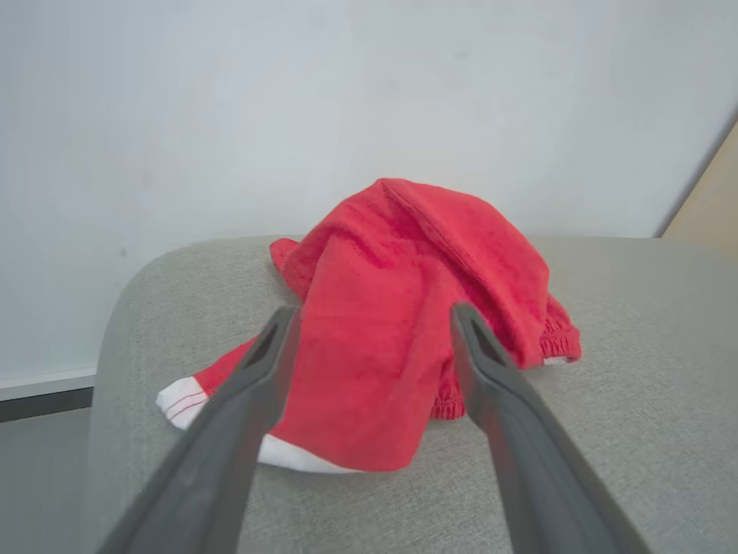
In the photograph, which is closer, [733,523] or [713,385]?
[733,523]

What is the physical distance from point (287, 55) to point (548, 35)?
311 mm

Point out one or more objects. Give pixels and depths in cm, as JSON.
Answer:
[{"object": "seat", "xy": [663, 385], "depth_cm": 24.6}]

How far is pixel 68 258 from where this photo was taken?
16.07 inches

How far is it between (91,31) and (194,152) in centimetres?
11.9

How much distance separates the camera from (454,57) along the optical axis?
438 millimetres

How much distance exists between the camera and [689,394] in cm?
24.4

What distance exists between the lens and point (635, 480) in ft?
0.58

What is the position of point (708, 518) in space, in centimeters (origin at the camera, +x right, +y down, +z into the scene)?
(17.2, 12.2, 16.6)

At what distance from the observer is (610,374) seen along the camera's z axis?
0.24 m

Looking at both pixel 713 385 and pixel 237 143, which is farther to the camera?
pixel 237 143

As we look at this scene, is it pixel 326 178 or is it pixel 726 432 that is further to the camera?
pixel 326 178

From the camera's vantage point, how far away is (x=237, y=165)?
425 mm

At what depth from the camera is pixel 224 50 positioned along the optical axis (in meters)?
0.36

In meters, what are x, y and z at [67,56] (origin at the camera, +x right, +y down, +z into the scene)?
(-0.249, -0.181, 0.324)

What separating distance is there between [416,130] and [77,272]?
1.375ft

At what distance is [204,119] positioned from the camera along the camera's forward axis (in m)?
0.39

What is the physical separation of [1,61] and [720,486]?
0.58 m
